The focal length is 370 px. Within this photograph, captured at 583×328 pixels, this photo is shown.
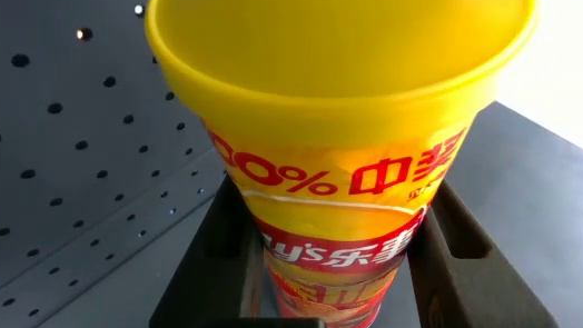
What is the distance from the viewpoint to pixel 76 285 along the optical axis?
0.245m

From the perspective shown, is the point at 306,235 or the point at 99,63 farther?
the point at 99,63

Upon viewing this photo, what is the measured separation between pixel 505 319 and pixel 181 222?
0.830ft

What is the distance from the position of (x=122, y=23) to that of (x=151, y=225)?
14.6 centimetres

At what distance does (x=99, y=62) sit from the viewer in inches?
6.91

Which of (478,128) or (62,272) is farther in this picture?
(478,128)

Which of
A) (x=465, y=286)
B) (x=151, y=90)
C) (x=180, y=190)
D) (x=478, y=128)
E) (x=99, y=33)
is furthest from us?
(x=478, y=128)

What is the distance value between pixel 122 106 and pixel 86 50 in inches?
1.47

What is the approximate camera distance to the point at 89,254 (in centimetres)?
23.9

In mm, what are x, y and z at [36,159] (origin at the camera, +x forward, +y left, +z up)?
(181, 124, 2)

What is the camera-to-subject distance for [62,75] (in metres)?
0.167

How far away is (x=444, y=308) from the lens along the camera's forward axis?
7.4 cm

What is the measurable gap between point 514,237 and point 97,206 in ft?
0.963

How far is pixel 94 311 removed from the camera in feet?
0.798

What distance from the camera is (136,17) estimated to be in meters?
0.175

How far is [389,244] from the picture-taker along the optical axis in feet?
0.267

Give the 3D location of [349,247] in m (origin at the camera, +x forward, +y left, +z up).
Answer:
(0.078, -0.012, -0.018)
